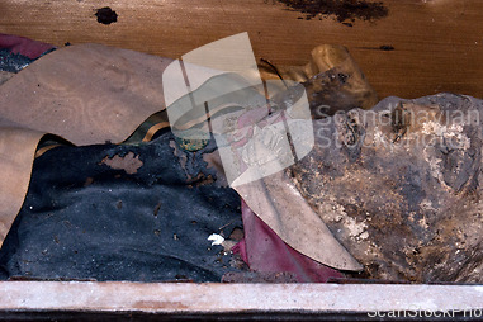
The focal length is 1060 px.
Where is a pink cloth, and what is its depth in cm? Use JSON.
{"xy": [276, 252], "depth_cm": 93.6}
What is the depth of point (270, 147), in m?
0.947
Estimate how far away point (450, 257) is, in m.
0.935
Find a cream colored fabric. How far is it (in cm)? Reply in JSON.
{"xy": [296, 221], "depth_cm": 93.5}
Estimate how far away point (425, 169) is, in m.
0.924
